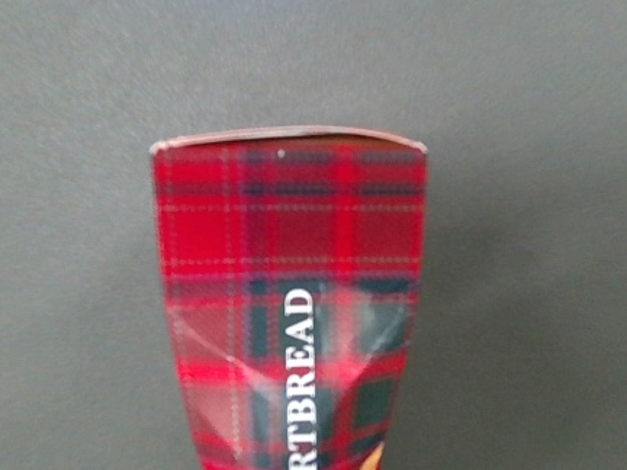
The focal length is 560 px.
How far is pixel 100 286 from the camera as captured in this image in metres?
0.20

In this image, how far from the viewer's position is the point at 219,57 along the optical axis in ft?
0.63

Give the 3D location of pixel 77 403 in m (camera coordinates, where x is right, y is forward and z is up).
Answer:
(-0.088, 0.212, -0.064)

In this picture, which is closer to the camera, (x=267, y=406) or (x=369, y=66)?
(x=267, y=406)

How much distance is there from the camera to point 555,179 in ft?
0.66

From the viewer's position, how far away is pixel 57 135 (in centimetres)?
19.6

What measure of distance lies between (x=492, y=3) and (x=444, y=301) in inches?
4.13

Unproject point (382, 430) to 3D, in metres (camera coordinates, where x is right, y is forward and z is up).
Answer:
(0.012, 0.092, -0.033)

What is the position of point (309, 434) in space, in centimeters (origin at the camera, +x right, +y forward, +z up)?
(-0.1, 8.4, -3.1)

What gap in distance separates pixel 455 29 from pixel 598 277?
0.348 ft

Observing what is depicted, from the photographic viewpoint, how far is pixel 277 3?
191 millimetres

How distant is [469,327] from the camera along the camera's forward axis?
0.21m

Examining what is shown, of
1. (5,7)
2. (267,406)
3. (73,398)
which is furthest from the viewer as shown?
(73,398)

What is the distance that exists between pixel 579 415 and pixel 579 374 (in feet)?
0.06

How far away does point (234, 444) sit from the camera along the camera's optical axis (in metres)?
0.09

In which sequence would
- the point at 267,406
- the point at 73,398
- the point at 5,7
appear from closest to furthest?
the point at 267,406 < the point at 5,7 < the point at 73,398

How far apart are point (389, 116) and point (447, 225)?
4.4cm

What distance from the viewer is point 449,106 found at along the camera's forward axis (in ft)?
0.65

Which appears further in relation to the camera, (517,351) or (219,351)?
(517,351)

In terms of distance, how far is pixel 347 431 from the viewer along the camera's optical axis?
0.09 m

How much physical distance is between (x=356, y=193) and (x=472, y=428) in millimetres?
167

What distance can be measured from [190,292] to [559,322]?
172mm

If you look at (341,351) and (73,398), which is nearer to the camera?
(341,351)
